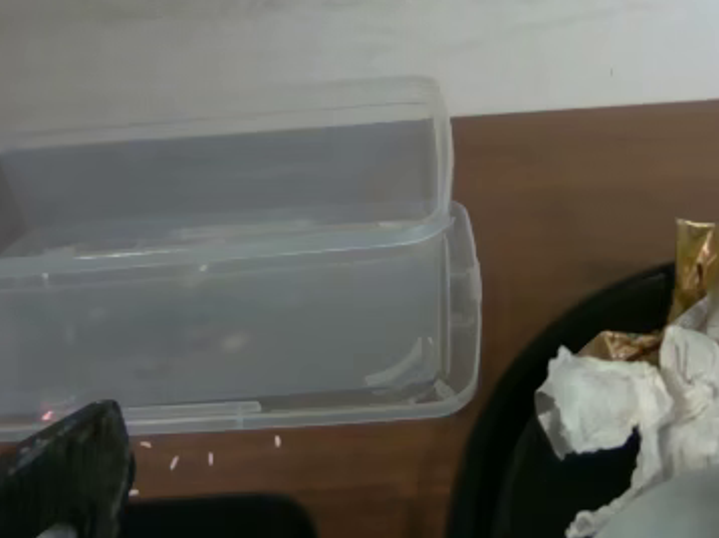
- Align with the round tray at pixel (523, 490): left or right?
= right
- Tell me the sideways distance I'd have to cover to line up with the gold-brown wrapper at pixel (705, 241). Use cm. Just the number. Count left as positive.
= -12.3
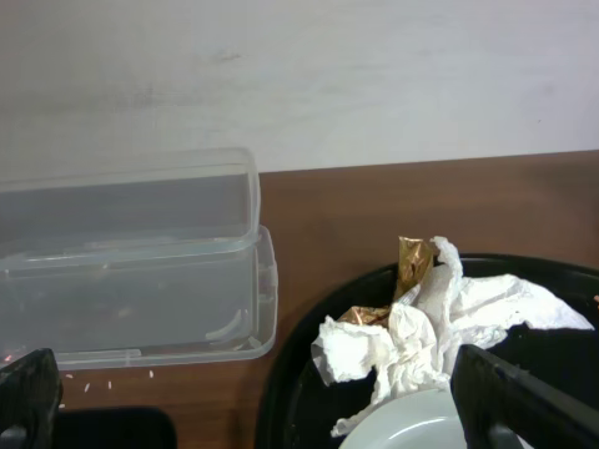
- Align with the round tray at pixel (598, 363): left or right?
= right
